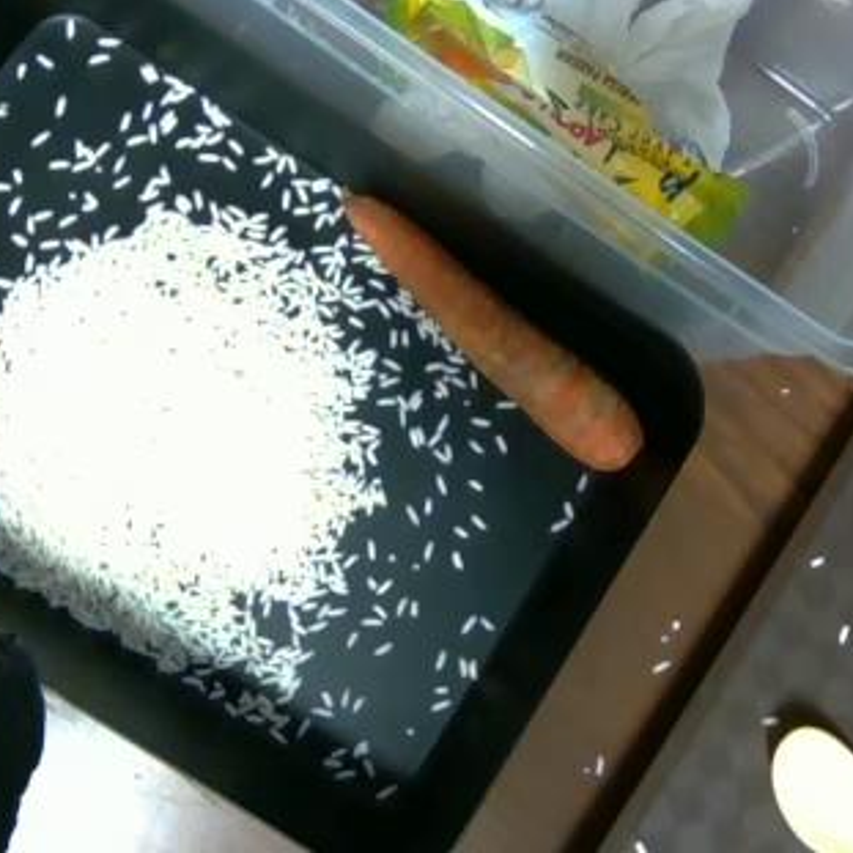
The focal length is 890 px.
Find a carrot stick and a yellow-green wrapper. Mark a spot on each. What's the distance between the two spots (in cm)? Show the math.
Carrot stick: pixel (580, 410), depth ≈ 29.0 cm
Yellow-green wrapper: pixel (506, 47), depth ≈ 27.0 cm
Offset across the image ≈ 11.4 cm
Depth offset = 29.0 - 27.0 = 2.0 cm
Distance = sqrt(offset across the image^2 + depth offset^2) = sqrt(11.4^2 + 2.0^2) = 11.6 cm
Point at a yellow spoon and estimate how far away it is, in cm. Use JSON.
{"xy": [821, 783], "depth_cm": 30.7}
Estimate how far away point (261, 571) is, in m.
0.30
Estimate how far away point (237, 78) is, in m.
0.30
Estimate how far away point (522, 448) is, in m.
0.31
